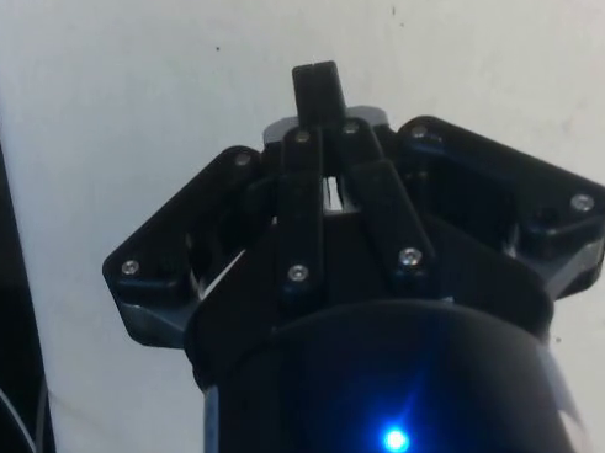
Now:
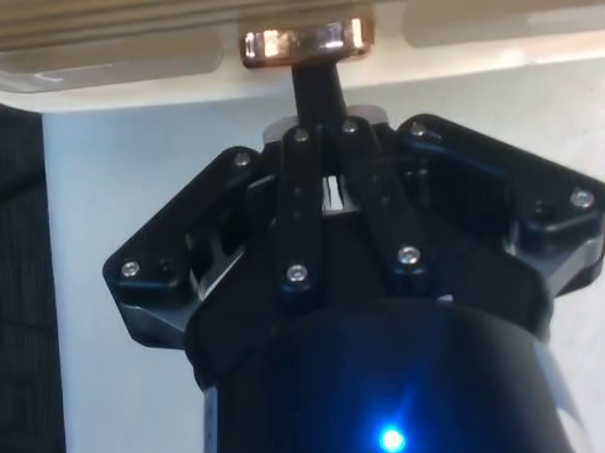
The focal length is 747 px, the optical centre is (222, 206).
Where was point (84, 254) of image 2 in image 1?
[3, 14]
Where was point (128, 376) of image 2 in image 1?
[60, 134]
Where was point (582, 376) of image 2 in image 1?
[471, 100]
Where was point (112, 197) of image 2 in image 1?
out of view
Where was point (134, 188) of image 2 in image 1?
out of view
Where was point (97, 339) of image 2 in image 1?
[27, 100]
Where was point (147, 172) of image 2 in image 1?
out of view
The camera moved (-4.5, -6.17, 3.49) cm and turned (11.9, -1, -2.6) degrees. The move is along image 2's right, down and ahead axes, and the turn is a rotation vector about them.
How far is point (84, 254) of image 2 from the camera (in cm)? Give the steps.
Same point in image 1: (3, 14)
Lens distortion: small
Without the rotation = (3, 14) rotated by (-11.9, 1, 2.6) degrees = (29, 165)
Shift in y = 165 - 254 = -89 px
Pixels from centre = 165 - 206 = -41 px
Depth = (focal length · move down - pixels from centre · move ahead) / shift = (747 · (-6.17) - (-41) · 3.49) / (-89) = (-4608.99 - (-143.09)) / (-89) = -4465.9 / (-89) = 50.2 cm
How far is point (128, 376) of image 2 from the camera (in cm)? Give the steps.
Same point in image 1: (60, 134)
Lens distortion: small
Without the rotation = (60, 134) rotated by (-11.9, 1, 2.6) degrees = (73, 283)
Shift in y = 283 - 376 = -93 px
Pixels from centre = 283 - 206 = 77 px
Depth = (focal length · move down - pixels from centre · move ahead) / shift = (747 · (-6.17) - 77 · 3.49) / (-93) = (-4608.99 - 268.73) / (-93) = -4877.72 / (-93) = 52.4 cm
